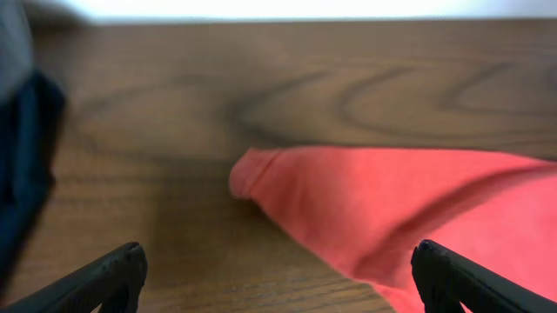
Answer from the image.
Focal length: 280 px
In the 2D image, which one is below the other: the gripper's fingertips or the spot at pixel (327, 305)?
the spot at pixel (327, 305)
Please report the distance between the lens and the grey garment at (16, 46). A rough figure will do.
151 millimeters
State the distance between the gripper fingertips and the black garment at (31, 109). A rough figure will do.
175 millimeters
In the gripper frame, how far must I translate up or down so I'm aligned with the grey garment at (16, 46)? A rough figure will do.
59 millimeters up
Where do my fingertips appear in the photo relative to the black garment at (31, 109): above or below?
below
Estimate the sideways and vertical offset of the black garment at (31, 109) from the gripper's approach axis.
148 millimeters to the left / 24 millimeters up
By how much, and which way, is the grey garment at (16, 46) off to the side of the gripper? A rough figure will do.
142 millimeters to the left
